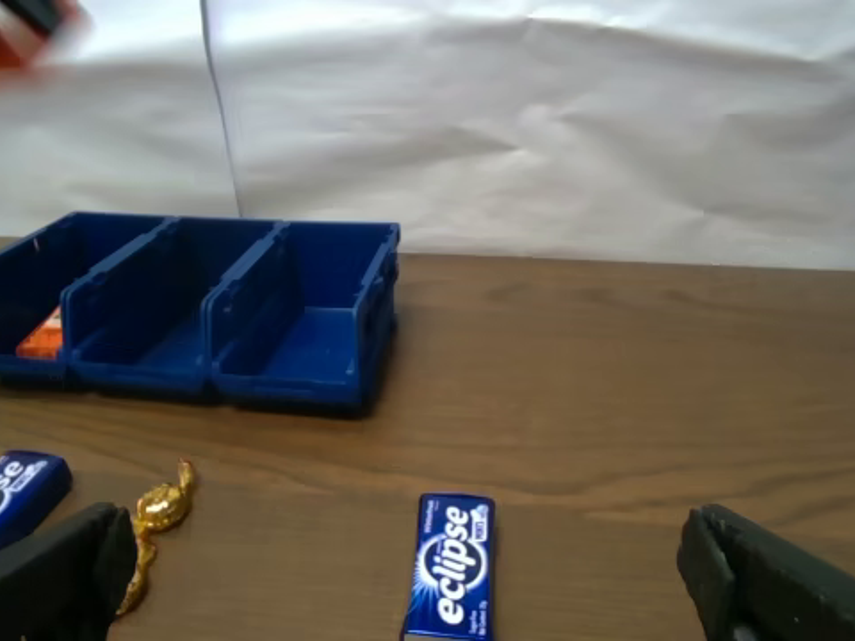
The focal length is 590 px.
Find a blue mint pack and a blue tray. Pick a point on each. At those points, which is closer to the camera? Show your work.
Blue mint pack: at (451, 588), depth ≈ 25.1 cm
Blue tray: at (234, 308), depth ≈ 39.3 cm
Compare the depths: 25.1 < 39.3
Answer: blue mint pack
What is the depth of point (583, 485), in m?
0.335
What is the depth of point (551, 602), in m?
0.271
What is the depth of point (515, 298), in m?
0.539
